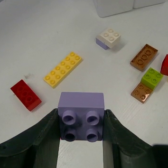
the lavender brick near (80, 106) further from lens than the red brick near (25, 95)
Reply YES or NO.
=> NO
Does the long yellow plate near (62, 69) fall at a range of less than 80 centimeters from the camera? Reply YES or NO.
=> YES
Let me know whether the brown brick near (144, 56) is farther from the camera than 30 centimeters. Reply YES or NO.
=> YES
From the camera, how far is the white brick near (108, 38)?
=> about 40.9 centimeters
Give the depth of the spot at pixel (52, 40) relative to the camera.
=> about 46.9 centimeters
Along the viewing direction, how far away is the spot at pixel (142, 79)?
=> about 37.4 centimeters
